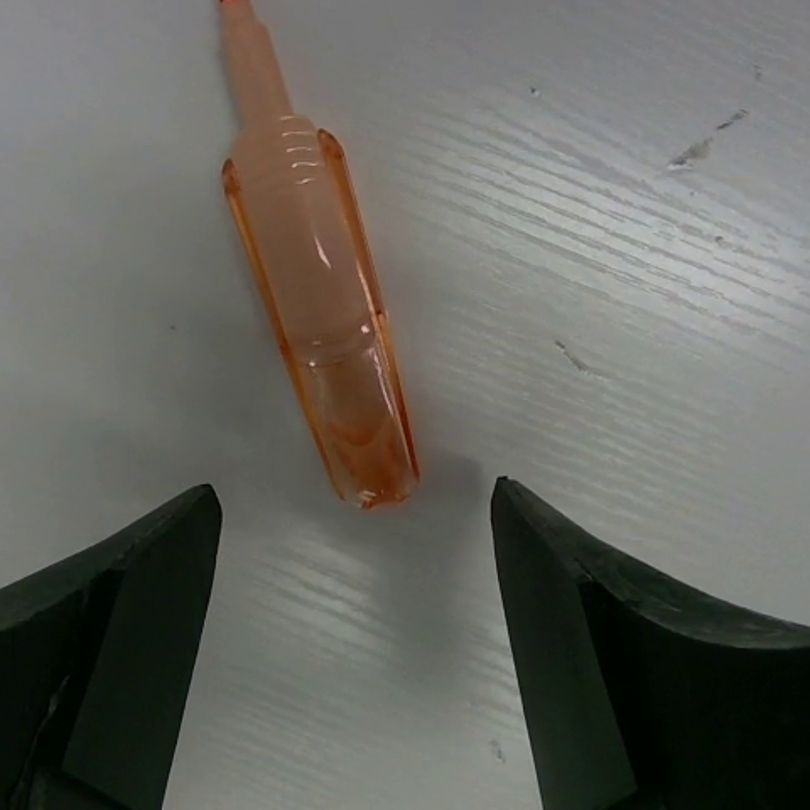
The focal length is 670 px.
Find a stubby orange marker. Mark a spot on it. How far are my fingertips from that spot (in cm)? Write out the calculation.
Where the fingertips would meet: pixel (354, 496), depth ≈ 14.9 cm
Stubby orange marker: pixel (291, 193), depth ≈ 14.2 cm
Ahead = object depth - fingertip depth = 14.2 - 14.9 = -0.7 cm
Right of the fingertips ≈ -1.3 cm
Down from the fingertips ≈ -6.6 cm
Distance = sqrt(ahead^2 + right^2 + down^2) = sqrt((-0.7)^2 + (-1.3)^2 + (-6.6)^2) = 6.8 cm
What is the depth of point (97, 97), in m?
0.147
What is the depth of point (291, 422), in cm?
16.0
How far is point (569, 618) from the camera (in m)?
0.089
